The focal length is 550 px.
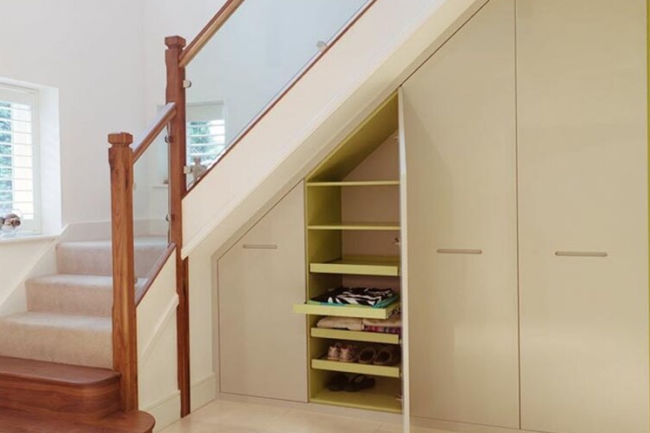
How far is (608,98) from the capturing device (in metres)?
2.64

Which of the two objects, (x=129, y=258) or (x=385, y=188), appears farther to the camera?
(x=385, y=188)

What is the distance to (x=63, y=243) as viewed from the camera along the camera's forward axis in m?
3.77

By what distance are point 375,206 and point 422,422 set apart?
1376 millimetres

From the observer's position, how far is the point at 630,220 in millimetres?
2613

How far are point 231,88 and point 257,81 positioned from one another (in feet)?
0.56

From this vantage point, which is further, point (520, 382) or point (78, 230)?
point (78, 230)

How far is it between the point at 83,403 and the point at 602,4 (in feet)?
10.4

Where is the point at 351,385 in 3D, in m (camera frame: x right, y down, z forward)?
(0.17, 1.07, 3.52)

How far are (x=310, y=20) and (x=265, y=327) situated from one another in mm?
1844

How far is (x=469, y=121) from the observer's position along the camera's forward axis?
2874 mm

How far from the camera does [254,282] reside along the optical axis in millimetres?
3465

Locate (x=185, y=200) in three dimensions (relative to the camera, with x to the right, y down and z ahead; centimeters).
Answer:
(-82, -9, 327)

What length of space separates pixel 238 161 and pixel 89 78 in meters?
1.81

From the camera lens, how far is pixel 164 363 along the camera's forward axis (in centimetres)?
318

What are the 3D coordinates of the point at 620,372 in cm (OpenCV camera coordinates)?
(145, 76, 265)

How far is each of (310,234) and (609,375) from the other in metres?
1.77

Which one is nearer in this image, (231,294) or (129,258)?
(129,258)

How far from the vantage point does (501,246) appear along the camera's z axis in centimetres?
284

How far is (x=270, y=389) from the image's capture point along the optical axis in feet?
11.3

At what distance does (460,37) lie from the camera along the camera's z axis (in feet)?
9.41
